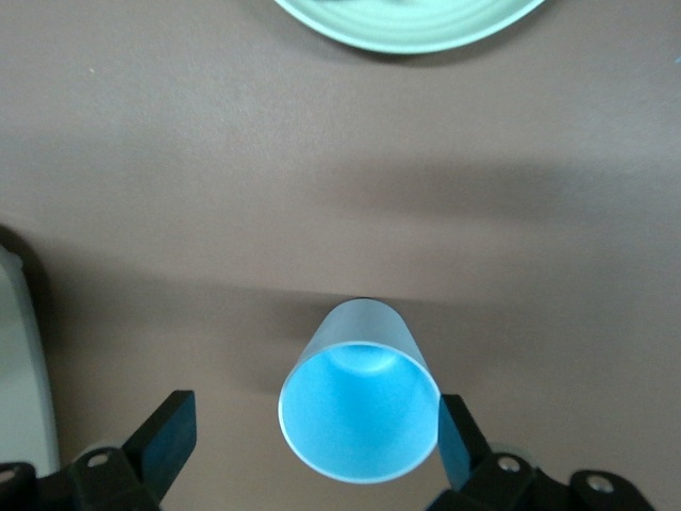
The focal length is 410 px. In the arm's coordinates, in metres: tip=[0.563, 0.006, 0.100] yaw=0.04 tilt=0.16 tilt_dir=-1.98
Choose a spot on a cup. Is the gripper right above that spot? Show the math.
Cup: pixel (361, 409)
Going straight down, the gripper lands at: (338, 319)
Error right in the picture ≈ 0.015 m
Error up in the picture ≈ -0.040 m
Picture right, in the arm's axes = (cos(yaw), sin(yaw)) = (cos(0.04), sin(0.04)) = (0.999, 0.040)
Picture up, in the arm's axes = (-sin(yaw), cos(yaw)) = (-0.040, 0.999)
Move = error right · picture right + error up · picture up = 0.015 · (0.999, 0.040) + (-0.040) · (-0.040, 0.999) = (0.017, -0.039) m
New position = tip + move = (0.563, 0.006) + (0.017, -0.039) = (0.580, -0.033) m
Distance to move = √(0.017² + (-0.039)²) = 0.043 m
Lined up (within 0.02 m)? 0.043 ≥ 0.02, so no
